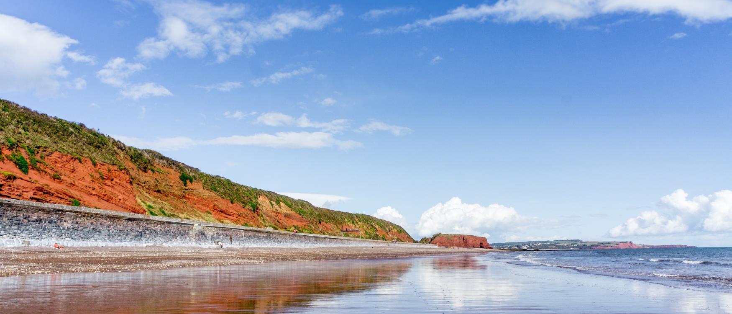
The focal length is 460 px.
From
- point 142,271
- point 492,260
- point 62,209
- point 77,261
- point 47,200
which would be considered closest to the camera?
point 142,271

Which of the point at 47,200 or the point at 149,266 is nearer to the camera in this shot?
the point at 149,266

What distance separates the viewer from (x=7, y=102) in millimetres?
36906

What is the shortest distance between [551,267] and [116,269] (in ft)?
80.0

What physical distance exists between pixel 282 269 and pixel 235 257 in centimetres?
1042

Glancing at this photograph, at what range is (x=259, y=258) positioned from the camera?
92.6 ft

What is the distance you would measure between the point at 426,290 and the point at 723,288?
37.7ft

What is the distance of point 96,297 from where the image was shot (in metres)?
8.77

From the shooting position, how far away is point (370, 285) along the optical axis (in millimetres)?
12688

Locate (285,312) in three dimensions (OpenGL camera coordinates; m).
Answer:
(-1.34, -2.59, -7.63)

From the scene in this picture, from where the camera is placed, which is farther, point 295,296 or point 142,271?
point 142,271

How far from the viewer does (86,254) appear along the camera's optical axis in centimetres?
2172

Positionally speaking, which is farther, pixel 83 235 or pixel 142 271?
pixel 83 235

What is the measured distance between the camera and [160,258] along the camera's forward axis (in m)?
23.0

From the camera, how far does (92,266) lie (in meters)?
16.1

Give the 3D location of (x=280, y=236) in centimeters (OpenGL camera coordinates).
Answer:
(-935, -863, -4981)

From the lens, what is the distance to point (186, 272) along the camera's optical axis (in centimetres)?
1566

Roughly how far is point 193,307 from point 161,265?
11.6m

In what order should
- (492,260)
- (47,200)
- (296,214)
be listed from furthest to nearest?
(296,214), (492,260), (47,200)

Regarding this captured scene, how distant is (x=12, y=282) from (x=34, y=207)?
1476cm

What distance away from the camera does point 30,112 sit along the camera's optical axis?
38312 mm

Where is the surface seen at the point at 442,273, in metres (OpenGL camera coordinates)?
(3.16, -4.79, -18.83)

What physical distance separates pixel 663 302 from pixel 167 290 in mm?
11261
